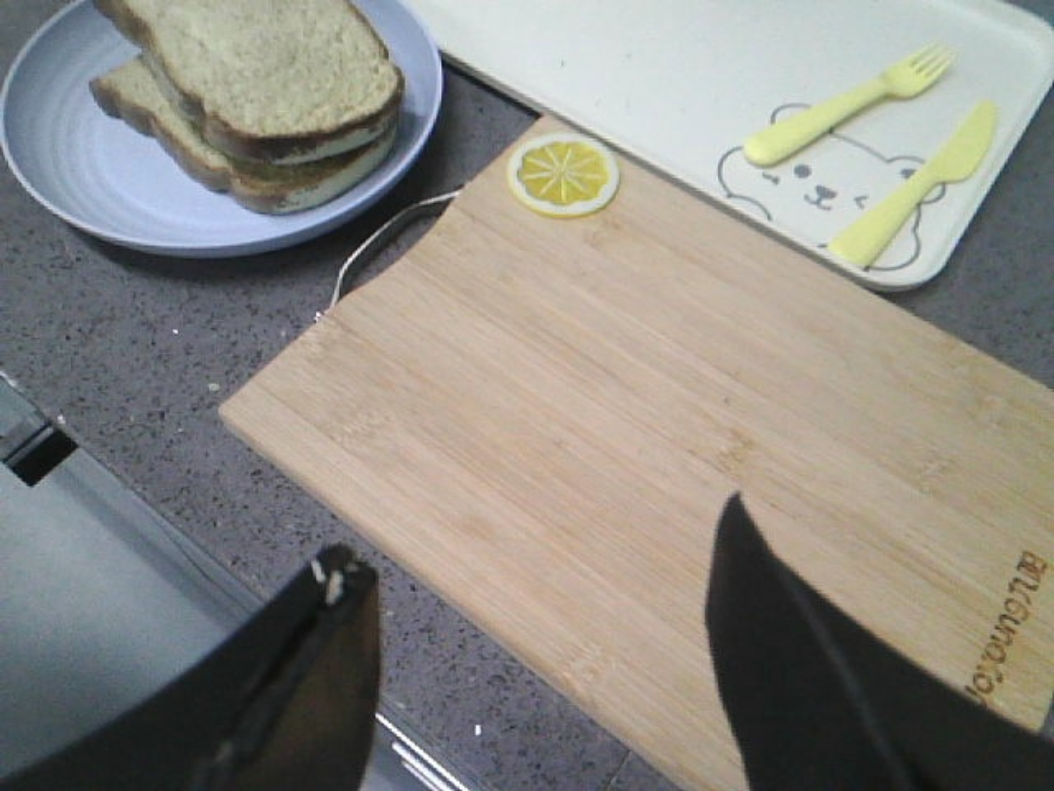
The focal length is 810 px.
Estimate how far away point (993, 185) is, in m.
0.46
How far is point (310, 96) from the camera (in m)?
0.40
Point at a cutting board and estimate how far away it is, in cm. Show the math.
Pixel: (536, 411)
Endpoints: (424, 239), (1036, 724)
Apparent size = √((1036 - 424)² + (724 - 239)²) = 781 px
Physical size ≈ 32.1 cm
Depth = focal length × physical size / apparent size = 810 × 32.1 / 781 = 33.3 cm
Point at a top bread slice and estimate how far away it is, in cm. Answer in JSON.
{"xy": [280, 81], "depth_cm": 39.6}
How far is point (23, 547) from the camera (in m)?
1.14
